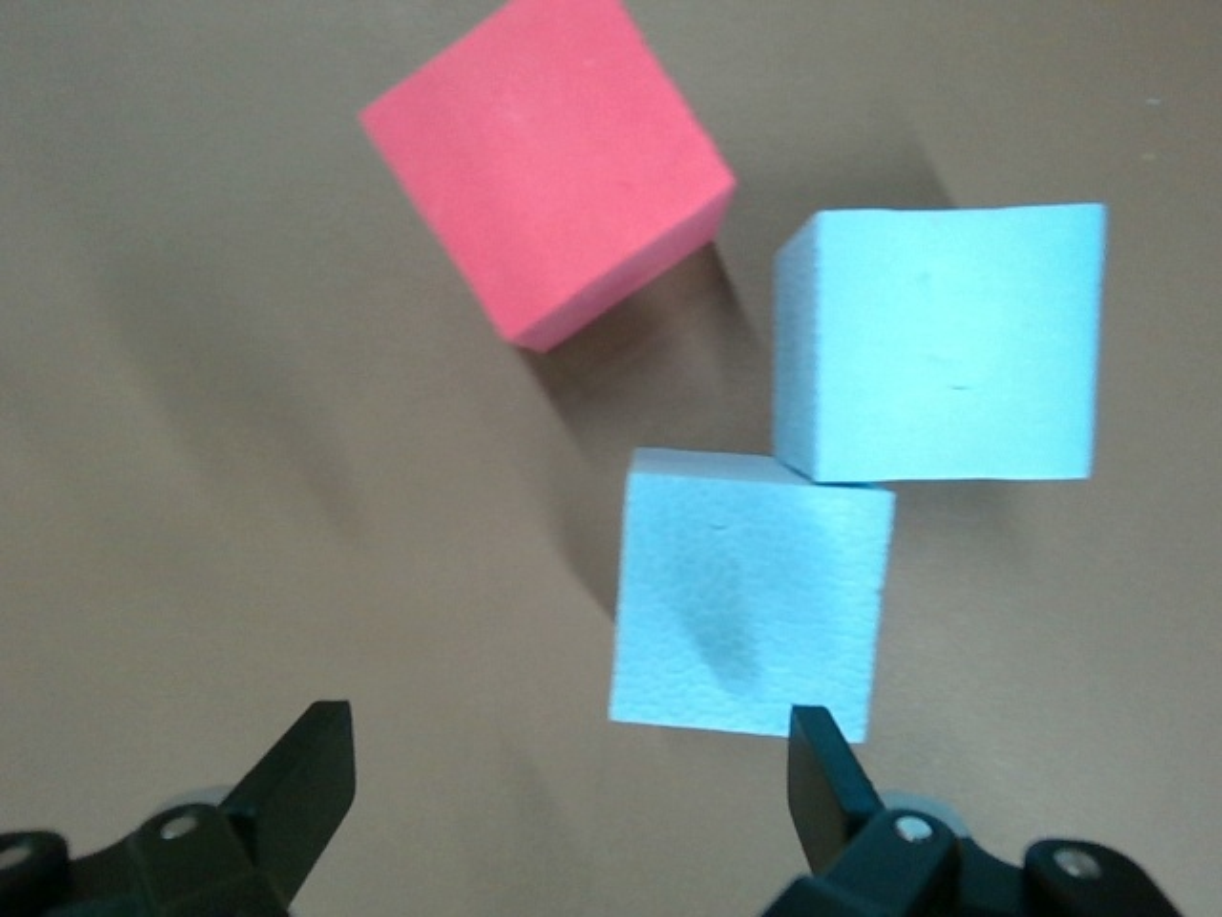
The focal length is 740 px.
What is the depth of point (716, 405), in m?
0.23
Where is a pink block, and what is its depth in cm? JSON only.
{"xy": [554, 157], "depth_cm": 16.2}
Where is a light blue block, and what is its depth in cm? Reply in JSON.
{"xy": [940, 329], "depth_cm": 16.1}
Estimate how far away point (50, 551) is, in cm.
24.1
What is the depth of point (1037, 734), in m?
0.23
